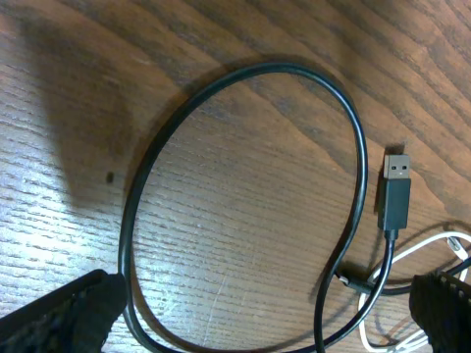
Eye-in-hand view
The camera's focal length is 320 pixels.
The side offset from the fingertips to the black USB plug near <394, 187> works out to 6.5 centimeters right.
